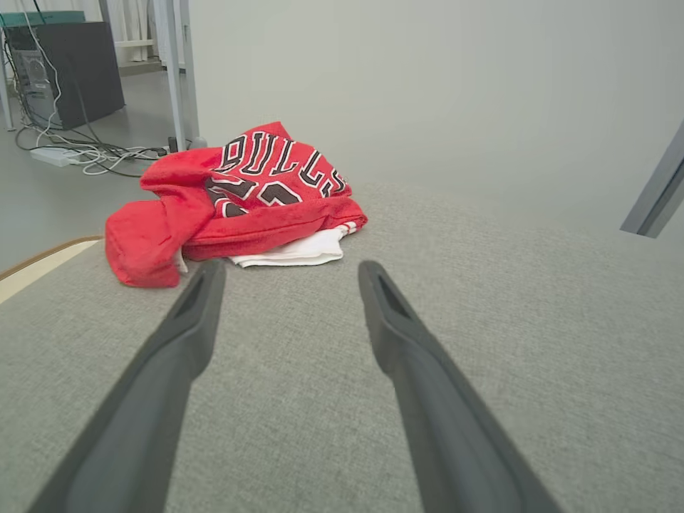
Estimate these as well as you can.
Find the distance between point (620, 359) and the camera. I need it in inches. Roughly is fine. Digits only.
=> 9
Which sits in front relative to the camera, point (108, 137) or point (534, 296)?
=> point (534, 296)
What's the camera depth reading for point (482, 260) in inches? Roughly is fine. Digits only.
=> 12
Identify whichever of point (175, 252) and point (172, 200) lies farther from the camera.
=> point (172, 200)
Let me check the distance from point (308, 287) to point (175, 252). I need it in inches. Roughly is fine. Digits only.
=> 4
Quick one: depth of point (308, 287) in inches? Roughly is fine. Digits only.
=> 10
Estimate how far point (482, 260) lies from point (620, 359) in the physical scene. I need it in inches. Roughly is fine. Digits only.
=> 5
